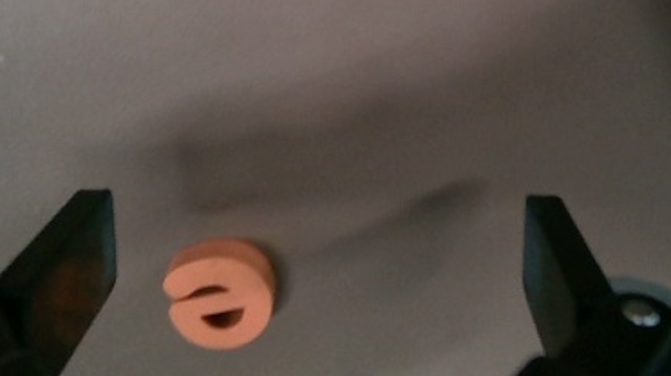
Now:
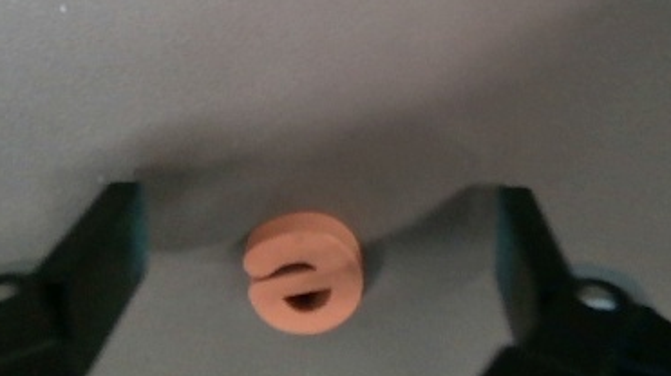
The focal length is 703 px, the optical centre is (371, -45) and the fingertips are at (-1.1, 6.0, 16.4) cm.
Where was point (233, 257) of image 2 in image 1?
[157, 279]
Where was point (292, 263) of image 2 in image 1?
[207, 285]
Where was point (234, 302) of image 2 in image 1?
[156, 321]
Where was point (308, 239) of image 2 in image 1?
[222, 264]
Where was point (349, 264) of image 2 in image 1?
[259, 287]
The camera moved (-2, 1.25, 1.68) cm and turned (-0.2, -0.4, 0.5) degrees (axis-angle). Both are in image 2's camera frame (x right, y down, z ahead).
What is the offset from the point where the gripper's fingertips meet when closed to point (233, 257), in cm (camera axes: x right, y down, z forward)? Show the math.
In image 1: (157, 279)
Lens distortion: small
Corrected for the turn = (157, 279) rotated by (0.2, 0.4, -0.5) degrees = (166, 277)
Disparity in x = 166 - 233 = -67 px
Pixels from centre = 166 - 371 = -205 px
Depth = (focal length * move right - pixels from centre * move ahead) / disparity = (703 * (-2) - (-205) * 1.68) / (-67) = (-1406 - (-344.4)) / (-67) = -1061.6 / (-67) = 15.8 cm
Right of the camera = (x - centre x) * depth / focal length = (233 - 371) * 15.8 / 703 = -3.1 cm
Down from the camera = (y - centre y) * depth / focal length = (257 - (-45)) * 15.8 / 703 = 6.8 cm
Offset = (right, down, depth) - fingertips = (-3.1, 6.8, 15.8) - (-1.1, 6.0, 16.4) = (-2.0, 0.8, -0.6) cm
Between the fingers? maybe
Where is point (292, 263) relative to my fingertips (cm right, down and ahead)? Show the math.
In image 1: (207, 285)
Lens distortion: small
Corrected for the turn = (207, 285) rotated by (0.2, 0.4, -0.5) degrees = (215, 283)
Disparity in x = 215 - 292 = -77 px
Pixels from centre = 215 - 371 = -156 px
Depth = (focal length * move right - pixels from centre * move ahead) / disparity = (703 * (-2) - (-156) * 1.68) / (-77) = (-1406 - (-262.08)) / (-77) = -1143.92 / (-77) = 14.9 cm
Right of the camera = (x - centre x) * depth / focal length = (292 - 371) * 14.9 / 703 = -1.7 cm
Down from the camera = (y - centre y) * depth / focal length = (263 - (-45)) * 14.9 / 703 = 6.5 cm
Offset = (right, down, depth) - fingertips = (-1.7, 6.5, 14.9) - (-1.1, 6.0, 16.4) = (-0.6, 0.5, -1.5) cm
Between the fingers? yes
